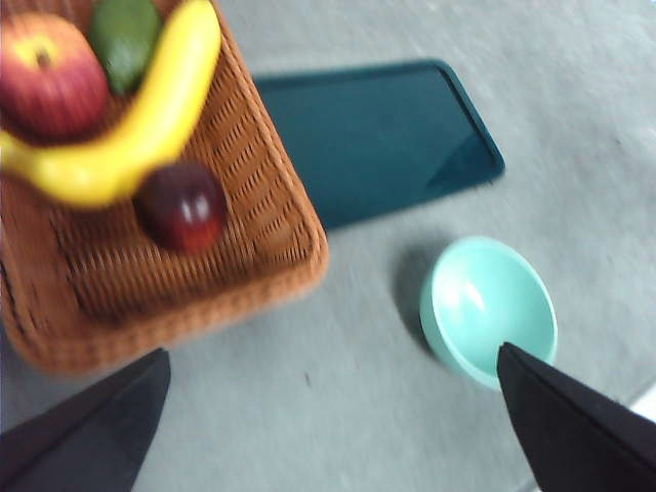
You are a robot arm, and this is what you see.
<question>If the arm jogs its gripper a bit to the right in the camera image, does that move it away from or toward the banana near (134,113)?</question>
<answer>Away from.</answer>
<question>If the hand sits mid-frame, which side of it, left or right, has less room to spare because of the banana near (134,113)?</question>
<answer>Left.</answer>
